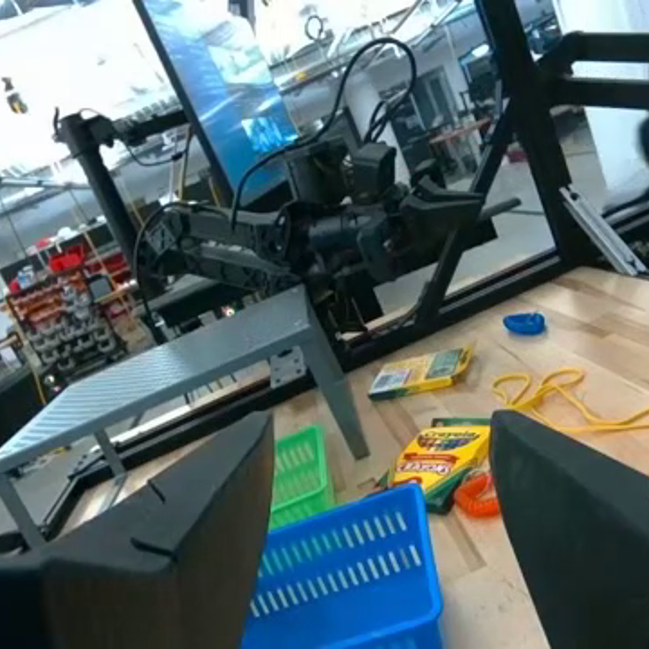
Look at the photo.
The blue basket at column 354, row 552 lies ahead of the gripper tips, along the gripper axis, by 7.9 inches.
